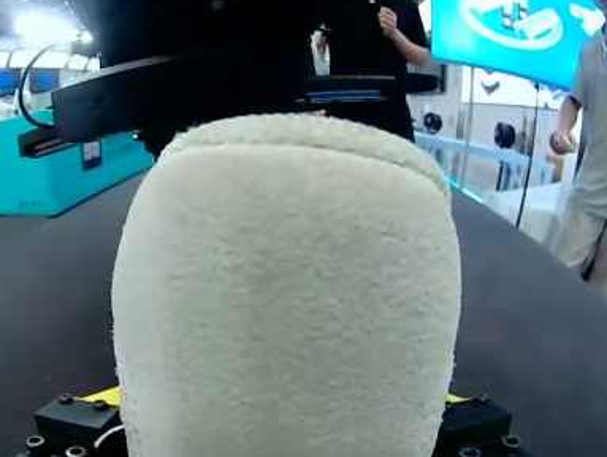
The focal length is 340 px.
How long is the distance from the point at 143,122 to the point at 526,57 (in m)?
1.654

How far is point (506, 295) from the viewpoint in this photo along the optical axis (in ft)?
0.811

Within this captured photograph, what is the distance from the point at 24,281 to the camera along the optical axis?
204 mm

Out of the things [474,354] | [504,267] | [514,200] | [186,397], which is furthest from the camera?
[514,200]

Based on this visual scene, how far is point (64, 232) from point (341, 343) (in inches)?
14.71

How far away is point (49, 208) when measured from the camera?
1.119ft

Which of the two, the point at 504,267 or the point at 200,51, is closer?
the point at 200,51

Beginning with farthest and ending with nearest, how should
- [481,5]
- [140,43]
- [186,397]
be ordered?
[481,5]
[140,43]
[186,397]

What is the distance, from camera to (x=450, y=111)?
170.85 inches

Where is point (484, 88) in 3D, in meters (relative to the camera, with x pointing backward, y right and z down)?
(-3.487, 2.267, -1.765)

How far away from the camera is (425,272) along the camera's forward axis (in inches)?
1.88

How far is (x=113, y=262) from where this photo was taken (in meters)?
0.252

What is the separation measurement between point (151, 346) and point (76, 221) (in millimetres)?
384

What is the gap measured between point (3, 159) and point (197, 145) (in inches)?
18.60

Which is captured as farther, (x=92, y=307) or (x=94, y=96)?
(x=92, y=307)

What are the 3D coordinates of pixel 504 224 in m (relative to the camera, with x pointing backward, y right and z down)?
(-0.448, 0.309, -0.011)

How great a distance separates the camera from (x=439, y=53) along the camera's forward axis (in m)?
1.280

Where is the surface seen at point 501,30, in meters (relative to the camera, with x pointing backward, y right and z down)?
(-1.118, 0.901, -0.893)

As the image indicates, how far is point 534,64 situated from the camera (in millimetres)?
1112

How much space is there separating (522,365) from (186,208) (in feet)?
0.705

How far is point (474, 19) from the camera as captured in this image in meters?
1.151

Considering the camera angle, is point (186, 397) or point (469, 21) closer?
point (186, 397)

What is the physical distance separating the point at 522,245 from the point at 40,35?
7294 millimetres
